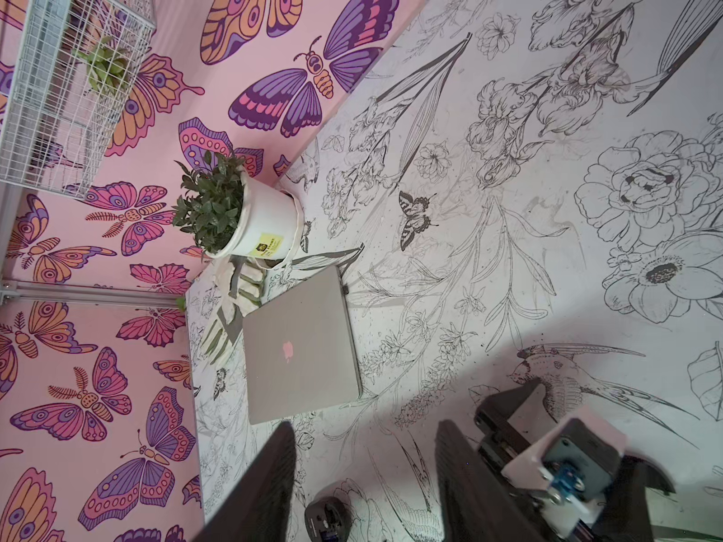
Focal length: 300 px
Query: Please report how much more distance separates the camera from the point at <673, 201> than from the point at <597, 451>.
Result: ~90 millimetres
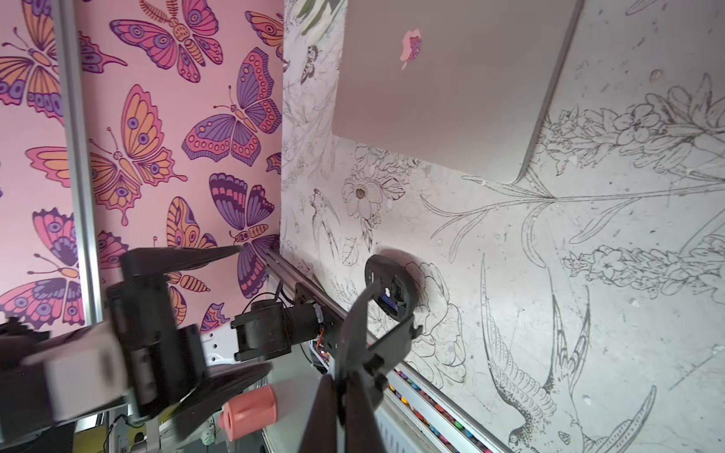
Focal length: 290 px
Query: Please report how much more distance separates the camera from the point at <515, 154> than from the point at <604, 302>.
Result: ~33 millimetres
